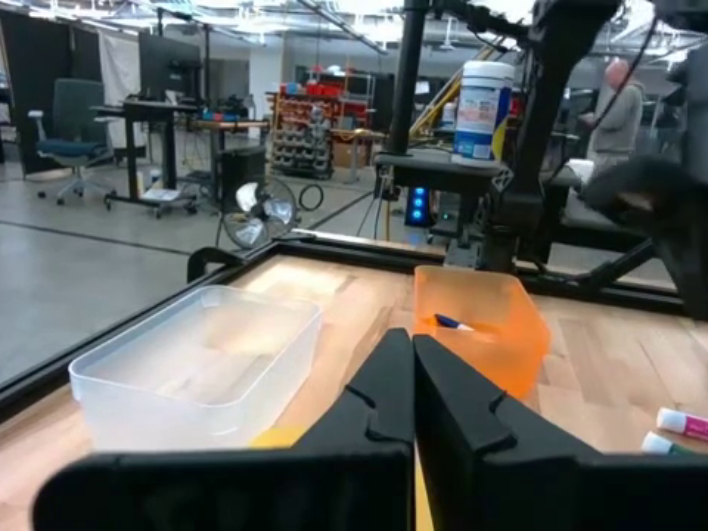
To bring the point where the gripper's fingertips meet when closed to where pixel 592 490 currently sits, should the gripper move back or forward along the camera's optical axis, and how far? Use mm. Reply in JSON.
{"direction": "back", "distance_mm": 73}

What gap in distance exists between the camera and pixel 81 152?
3968 mm

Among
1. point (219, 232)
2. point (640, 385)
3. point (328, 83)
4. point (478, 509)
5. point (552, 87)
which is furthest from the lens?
point (328, 83)

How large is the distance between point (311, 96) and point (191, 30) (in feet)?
4.472

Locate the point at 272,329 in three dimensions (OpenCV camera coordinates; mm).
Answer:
(-85, 67, 503)

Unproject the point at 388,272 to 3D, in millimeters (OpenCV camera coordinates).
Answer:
(57, 11, 776)

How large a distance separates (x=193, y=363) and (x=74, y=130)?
4396mm

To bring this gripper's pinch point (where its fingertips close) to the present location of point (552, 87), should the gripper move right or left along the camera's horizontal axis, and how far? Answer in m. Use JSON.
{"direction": "right", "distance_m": 0.240}

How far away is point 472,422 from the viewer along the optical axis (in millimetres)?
65

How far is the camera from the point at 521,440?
0.060 metres

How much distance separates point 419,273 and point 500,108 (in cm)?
54.4

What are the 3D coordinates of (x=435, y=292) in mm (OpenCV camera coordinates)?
(102, 34, 587)

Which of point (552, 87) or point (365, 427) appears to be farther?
point (552, 87)

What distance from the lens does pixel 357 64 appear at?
191.04 inches

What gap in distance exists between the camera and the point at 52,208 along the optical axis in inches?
156.56

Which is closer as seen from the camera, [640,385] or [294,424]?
[294,424]

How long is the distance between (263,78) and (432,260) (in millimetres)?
4671

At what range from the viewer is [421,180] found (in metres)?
1.091

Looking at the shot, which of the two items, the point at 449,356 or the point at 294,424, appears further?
the point at 294,424

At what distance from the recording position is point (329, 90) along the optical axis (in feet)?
15.465

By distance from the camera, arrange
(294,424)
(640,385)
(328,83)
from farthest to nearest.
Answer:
(328,83) → (640,385) → (294,424)

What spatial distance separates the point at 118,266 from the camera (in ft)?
9.431

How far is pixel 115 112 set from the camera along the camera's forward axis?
3819 millimetres

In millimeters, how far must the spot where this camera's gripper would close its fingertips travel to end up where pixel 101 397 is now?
298

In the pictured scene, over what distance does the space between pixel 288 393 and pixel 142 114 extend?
13.025ft

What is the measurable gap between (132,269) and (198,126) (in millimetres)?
1725

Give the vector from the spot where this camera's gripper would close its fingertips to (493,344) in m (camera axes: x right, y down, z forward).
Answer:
(0.112, 0.051, 0.318)
